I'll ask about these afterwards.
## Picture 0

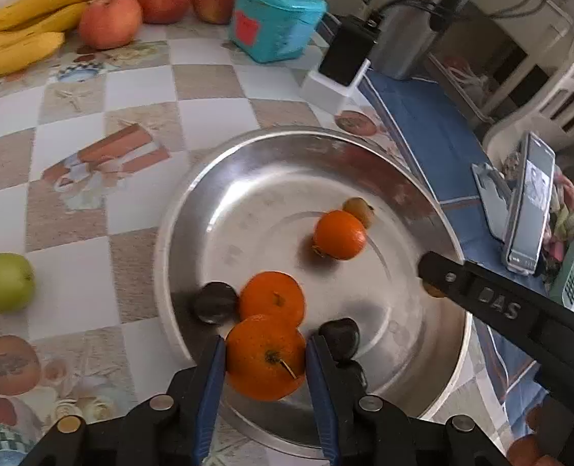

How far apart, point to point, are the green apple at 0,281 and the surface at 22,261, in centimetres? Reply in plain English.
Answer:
Just about 2.0 cm.
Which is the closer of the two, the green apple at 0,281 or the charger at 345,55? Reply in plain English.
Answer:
I'd say the green apple.
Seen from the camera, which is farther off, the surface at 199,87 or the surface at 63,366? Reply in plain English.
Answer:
It would be the surface at 199,87.
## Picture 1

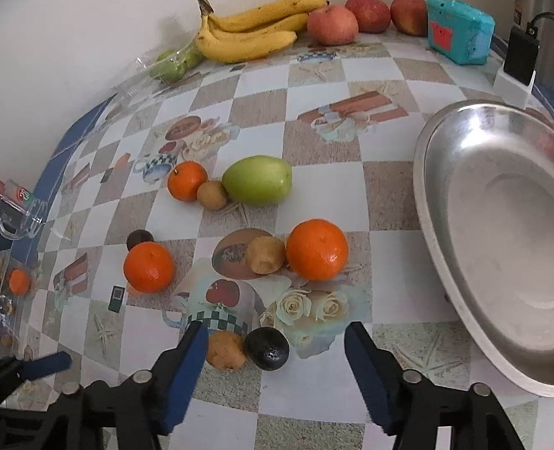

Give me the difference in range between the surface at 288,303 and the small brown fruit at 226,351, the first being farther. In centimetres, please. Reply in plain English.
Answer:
It's 2.6 cm deeper.
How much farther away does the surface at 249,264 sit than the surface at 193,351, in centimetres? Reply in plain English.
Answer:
Close to 7.5 cm.
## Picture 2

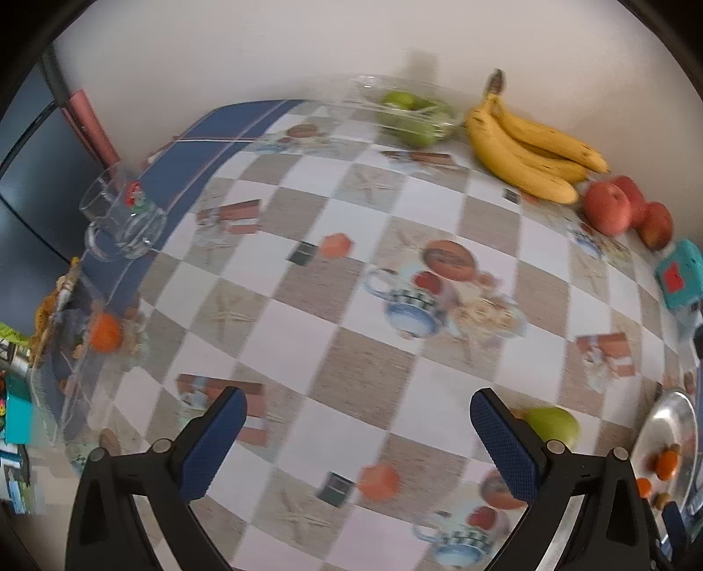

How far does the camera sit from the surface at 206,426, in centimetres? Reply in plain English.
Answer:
That's 7.4 cm.
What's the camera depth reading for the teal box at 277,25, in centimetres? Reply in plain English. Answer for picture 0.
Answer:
Around 27.3 cm.
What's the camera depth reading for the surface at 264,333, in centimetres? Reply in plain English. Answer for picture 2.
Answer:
It's roughly 21.7 cm from the lens.
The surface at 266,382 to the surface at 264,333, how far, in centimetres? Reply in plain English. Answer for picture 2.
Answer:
Somewhere around 4.1 cm.
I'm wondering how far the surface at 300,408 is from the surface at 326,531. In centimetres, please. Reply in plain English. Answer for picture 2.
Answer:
Roughly 10.2 cm in a straight line.
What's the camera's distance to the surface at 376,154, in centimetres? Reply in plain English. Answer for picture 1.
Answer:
19.4 cm.
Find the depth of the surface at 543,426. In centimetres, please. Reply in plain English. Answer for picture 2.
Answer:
The depth is 14.3 cm.
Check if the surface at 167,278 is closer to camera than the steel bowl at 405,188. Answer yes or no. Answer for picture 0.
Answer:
Yes.
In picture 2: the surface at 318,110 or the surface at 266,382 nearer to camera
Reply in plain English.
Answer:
the surface at 266,382
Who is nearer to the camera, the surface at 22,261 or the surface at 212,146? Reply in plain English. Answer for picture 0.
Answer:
Pretty sure it's the surface at 22,261.
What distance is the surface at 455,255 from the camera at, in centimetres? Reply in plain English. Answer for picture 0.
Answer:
I'd say 23.7 cm.
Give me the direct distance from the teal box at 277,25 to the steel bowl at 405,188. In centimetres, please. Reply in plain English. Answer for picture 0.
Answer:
Looks like 20.7 cm.
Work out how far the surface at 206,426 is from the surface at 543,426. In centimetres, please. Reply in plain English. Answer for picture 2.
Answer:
About 19.9 cm apart.
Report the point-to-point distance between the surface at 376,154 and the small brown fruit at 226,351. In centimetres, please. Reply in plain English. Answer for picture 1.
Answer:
Approximately 18.1 cm.
